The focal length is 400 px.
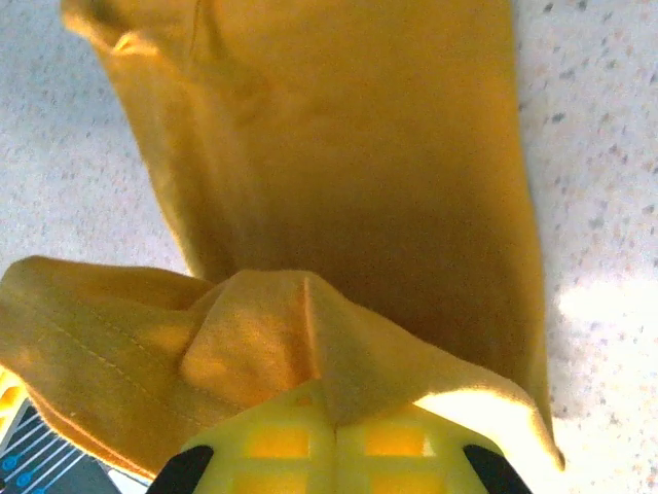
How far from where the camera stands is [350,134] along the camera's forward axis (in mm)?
161

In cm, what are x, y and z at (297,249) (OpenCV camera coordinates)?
(-1.6, -0.1, 20.0)

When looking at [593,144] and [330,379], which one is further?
[593,144]

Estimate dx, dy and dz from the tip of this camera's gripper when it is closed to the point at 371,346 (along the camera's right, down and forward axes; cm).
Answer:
(0.8, -1.2, 0.2)

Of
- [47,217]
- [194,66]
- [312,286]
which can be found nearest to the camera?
[312,286]

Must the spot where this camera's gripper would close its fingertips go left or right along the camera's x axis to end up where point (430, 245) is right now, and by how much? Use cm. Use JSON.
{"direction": "right", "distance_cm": 4.0}

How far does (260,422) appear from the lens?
0.232 feet

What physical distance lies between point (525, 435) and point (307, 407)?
0.417 feet

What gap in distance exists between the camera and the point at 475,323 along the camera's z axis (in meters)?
0.171

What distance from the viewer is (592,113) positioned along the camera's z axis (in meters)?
0.123

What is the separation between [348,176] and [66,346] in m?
0.116

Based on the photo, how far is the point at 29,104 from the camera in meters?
0.273

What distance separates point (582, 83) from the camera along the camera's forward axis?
0.121 m

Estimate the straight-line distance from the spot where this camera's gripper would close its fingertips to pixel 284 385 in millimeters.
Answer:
24

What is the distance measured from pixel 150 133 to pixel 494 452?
0.691 ft

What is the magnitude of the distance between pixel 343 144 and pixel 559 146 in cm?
7.8

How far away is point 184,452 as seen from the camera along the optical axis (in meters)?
0.062

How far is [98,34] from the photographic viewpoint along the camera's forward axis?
0.189m

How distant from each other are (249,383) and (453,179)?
0.101 m

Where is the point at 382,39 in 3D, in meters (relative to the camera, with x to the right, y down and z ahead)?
(0.018, -0.073, 0.138)

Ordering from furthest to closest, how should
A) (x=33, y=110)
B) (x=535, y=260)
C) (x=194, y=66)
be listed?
(x=33, y=110)
(x=194, y=66)
(x=535, y=260)

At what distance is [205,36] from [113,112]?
10.0 cm

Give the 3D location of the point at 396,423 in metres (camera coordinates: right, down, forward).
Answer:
(0.012, 0.030, 0.070)

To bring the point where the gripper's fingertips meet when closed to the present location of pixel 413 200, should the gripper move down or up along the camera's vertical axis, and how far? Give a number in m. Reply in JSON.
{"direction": "up", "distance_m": 0.055}

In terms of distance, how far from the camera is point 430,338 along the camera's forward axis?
183mm

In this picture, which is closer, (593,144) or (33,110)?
(593,144)
